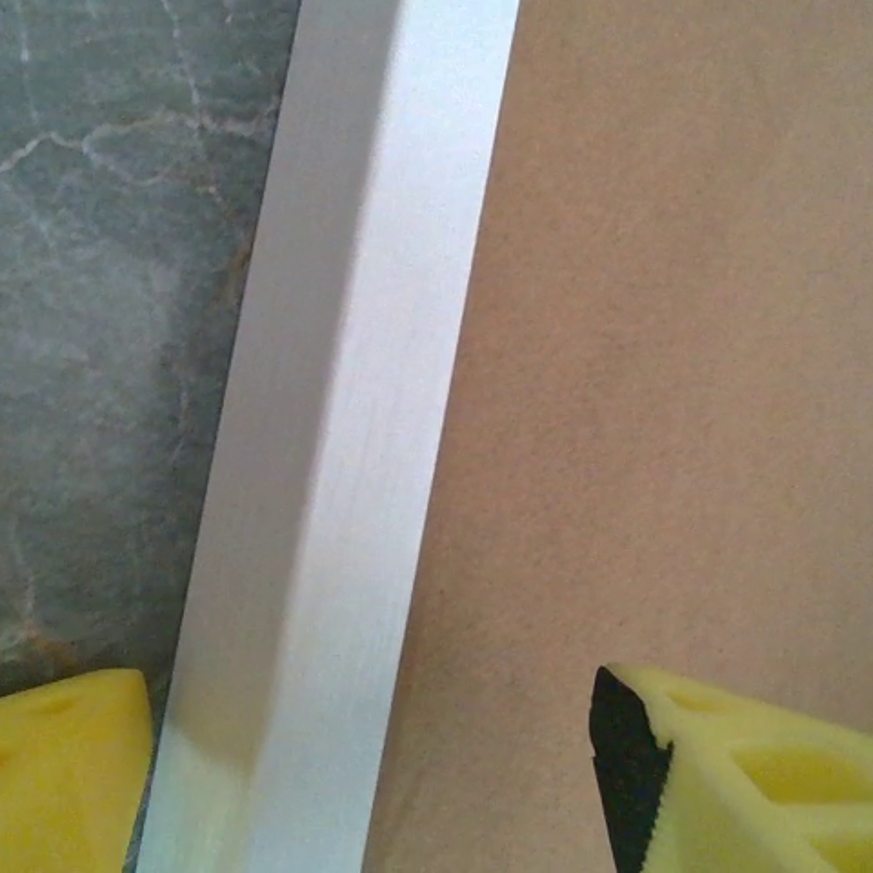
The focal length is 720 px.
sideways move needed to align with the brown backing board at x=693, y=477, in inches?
3.0 inches to the right.
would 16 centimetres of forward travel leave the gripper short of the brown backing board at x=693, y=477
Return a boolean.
False
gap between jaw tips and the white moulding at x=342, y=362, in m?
0.047 metres.
